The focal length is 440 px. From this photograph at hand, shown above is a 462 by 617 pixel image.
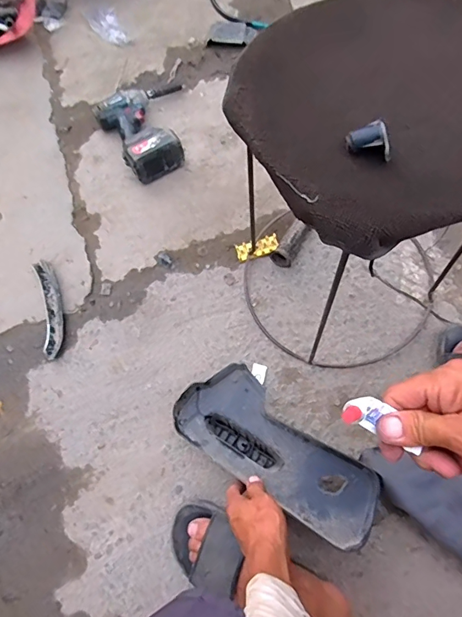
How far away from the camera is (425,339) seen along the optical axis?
77.6 centimetres

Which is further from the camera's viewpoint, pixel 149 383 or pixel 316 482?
pixel 149 383

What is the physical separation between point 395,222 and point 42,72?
1.06m

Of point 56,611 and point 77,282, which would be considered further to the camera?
point 77,282

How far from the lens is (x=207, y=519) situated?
0.67m

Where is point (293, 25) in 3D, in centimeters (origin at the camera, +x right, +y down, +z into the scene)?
(6.6, -29.9, 46.4)

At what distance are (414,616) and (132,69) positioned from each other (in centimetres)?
123.3

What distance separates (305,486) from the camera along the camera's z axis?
2.081 feet

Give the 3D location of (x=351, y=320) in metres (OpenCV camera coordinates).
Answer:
(0.220, 0.023, 0.801)

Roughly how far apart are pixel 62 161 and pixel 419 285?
811mm

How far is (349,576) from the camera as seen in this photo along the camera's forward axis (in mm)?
654

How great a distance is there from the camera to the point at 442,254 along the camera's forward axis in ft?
2.73

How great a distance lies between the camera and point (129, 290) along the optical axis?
0.87m

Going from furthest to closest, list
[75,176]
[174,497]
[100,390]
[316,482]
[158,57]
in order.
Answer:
1. [158,57]
2. [75,176]
3. [100,390]
4. [174,497]
5. [316,482]

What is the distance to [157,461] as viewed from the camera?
0.74 metres

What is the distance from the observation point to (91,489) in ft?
2.41

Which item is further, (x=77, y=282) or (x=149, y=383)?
(x=77, y=282)

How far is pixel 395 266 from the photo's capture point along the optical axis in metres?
0.83

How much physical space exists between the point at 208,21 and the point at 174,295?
2.424 ft

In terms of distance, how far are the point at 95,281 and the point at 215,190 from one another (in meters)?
0.31

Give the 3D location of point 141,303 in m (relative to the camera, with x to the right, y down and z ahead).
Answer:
(-0.174, -0.010, 0.856)

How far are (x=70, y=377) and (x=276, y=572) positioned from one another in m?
0.51

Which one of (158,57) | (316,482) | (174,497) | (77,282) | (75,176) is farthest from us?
(158,57)
